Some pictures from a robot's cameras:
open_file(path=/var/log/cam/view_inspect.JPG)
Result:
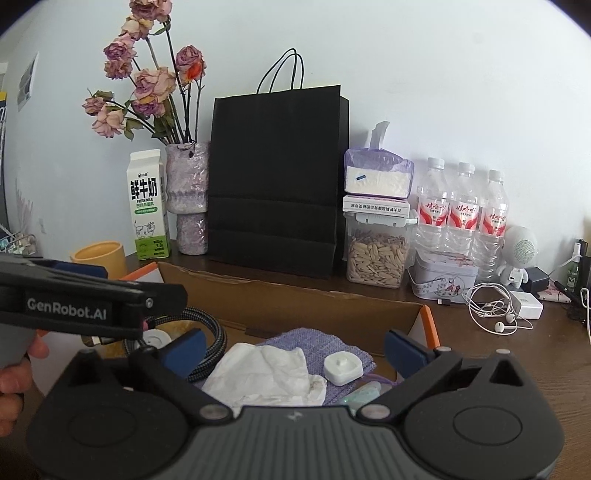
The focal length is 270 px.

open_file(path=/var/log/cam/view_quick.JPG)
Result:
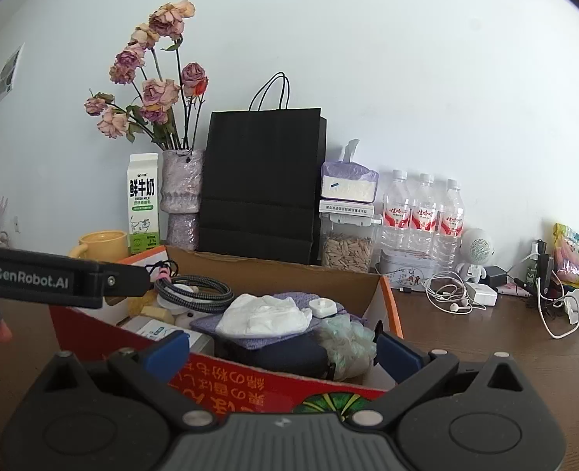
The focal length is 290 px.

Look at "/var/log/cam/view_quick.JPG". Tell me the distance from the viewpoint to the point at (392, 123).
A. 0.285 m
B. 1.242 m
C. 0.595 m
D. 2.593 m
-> C
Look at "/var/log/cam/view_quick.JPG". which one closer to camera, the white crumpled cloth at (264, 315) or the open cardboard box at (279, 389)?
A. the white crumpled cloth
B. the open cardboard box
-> B
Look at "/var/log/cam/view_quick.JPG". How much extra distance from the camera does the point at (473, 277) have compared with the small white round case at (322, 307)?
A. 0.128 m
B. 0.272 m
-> B
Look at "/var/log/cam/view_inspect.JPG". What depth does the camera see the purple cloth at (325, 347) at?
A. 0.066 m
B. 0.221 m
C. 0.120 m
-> B
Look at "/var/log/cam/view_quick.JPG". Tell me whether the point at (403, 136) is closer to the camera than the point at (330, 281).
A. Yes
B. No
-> B
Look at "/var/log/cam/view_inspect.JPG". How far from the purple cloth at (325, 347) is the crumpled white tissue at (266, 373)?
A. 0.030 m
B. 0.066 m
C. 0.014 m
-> B
